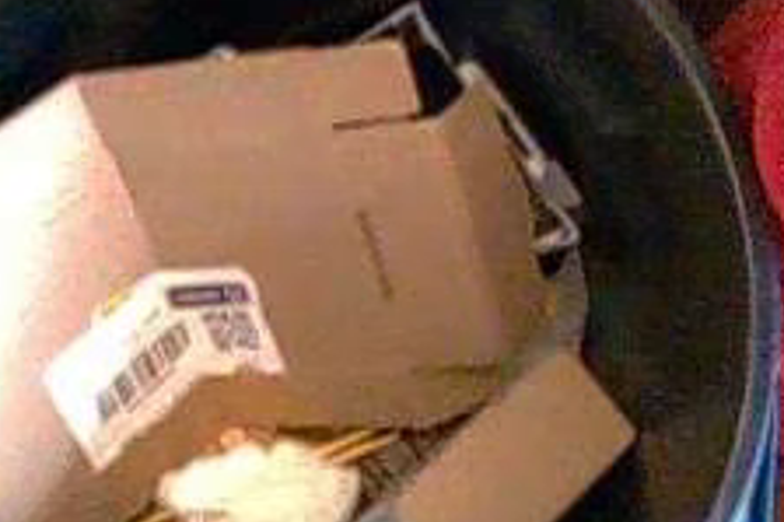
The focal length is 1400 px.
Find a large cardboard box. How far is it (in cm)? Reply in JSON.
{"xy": [204, 243], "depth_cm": 51.9}
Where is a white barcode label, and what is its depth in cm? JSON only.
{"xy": [190, 324], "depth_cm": 53.9}
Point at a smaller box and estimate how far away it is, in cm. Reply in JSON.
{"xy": [509, 471], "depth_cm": 46.2}
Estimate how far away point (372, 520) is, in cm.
47.5
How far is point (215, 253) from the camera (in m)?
0.520
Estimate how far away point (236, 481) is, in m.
0.531
